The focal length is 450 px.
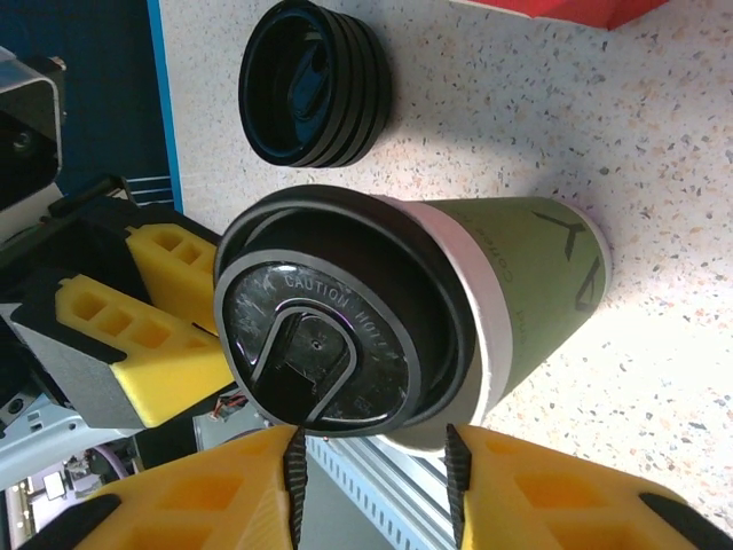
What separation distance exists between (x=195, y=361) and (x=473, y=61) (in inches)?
7.49

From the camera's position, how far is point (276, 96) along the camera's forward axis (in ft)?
0.934

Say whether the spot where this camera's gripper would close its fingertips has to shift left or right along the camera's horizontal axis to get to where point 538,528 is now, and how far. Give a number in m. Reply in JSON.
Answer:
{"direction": "right", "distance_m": 0.019}

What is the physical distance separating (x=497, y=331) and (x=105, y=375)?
12.0cm

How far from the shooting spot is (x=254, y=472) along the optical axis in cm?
6.9

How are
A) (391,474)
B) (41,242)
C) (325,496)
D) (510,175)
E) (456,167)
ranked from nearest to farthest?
(41,242), (510,175), (456,167), (391,474), (325,496)

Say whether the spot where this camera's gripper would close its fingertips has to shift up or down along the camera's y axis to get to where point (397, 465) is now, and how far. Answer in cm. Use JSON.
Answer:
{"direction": "down", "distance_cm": 11.4}

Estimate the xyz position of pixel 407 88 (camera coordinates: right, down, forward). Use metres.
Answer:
(0.023, -0.111, 0.260)

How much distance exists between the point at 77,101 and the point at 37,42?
0.233 feet

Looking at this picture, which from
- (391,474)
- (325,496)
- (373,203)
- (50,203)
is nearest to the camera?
(373,203)

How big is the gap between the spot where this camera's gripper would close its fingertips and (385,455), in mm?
298

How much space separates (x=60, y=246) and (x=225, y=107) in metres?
0.334

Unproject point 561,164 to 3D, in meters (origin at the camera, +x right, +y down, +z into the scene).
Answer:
(0.087, -0.052, 0.200)

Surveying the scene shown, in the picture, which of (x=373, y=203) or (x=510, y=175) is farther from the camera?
(x=510, y=175)

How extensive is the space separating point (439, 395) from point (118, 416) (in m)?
0.112

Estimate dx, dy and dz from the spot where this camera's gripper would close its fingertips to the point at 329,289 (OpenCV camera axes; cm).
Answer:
(-1.1, -3.2, 2.2)

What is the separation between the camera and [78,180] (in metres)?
0.612

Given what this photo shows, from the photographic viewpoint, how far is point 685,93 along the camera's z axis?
159mm

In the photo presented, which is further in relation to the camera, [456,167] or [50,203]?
[456,167]

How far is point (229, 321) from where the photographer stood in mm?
140

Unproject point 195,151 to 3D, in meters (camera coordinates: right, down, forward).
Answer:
(-0.212, -0.157, 0.548)

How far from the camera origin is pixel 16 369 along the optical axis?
0.166 metres

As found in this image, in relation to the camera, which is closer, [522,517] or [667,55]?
[522,517]

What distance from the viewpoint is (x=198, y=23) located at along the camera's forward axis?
458 mm

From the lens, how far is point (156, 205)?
0.186 m

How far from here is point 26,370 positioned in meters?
0.170

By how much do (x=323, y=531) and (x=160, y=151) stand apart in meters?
0.566
